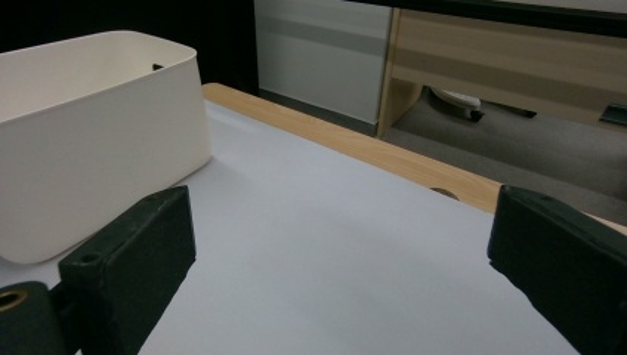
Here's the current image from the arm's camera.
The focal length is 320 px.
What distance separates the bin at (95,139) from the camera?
~0.30 m

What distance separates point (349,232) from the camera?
~0.35 m

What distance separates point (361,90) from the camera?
~1.55 m

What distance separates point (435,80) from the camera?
~1.36 m

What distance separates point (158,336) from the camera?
~0.26 m

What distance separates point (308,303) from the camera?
~0.28 m

